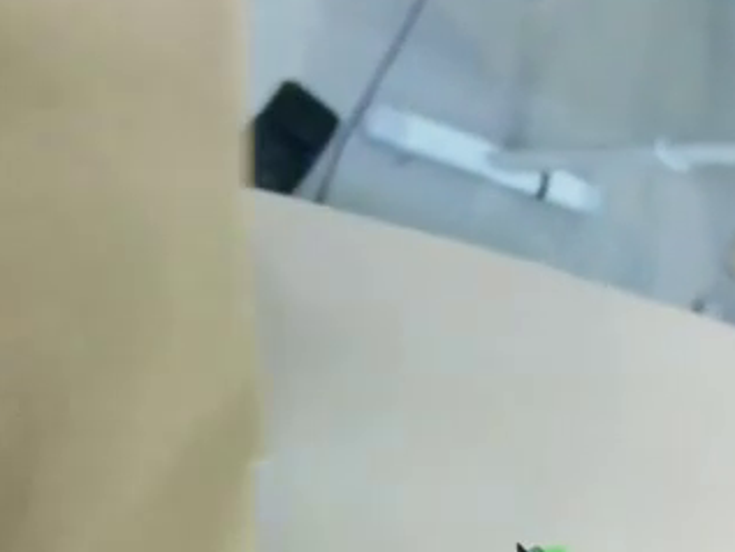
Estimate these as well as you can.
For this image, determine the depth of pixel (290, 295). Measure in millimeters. 328 millimeters.
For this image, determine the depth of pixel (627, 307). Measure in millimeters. 412 millimeters.
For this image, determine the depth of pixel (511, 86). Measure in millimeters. 1440 millimeters.
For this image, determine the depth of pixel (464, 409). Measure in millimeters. 368 millimeters.
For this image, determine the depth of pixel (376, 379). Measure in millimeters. 347 millimeters.
